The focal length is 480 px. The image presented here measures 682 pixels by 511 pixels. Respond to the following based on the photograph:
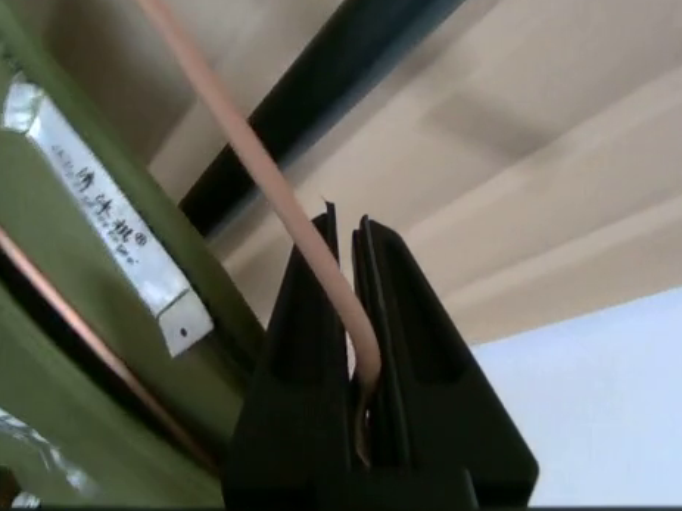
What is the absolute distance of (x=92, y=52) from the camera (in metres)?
0.402

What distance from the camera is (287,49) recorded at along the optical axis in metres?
0.403

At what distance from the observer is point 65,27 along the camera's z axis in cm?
37.8

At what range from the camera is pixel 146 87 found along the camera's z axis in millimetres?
440

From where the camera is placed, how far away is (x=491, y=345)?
3.241 feet

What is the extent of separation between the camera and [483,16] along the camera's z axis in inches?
15.38

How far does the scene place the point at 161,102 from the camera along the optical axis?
0.459 metres
